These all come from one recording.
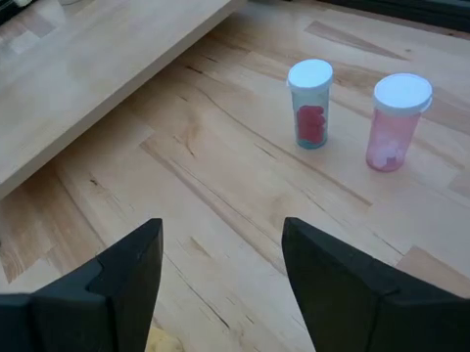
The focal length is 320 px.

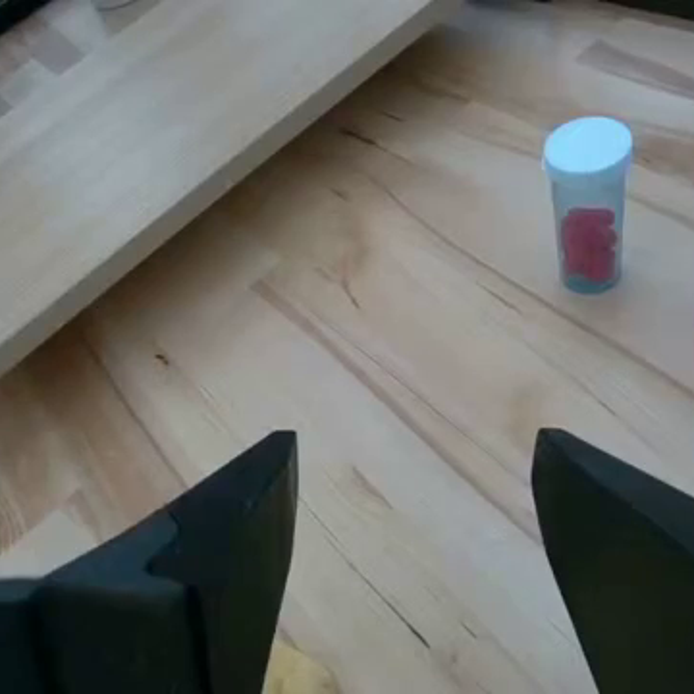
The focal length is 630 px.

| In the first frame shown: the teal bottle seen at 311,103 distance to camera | 202 millimetres |
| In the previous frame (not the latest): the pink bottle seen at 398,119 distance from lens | 173 millimetres |
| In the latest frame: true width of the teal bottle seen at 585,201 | 22 millimetres |
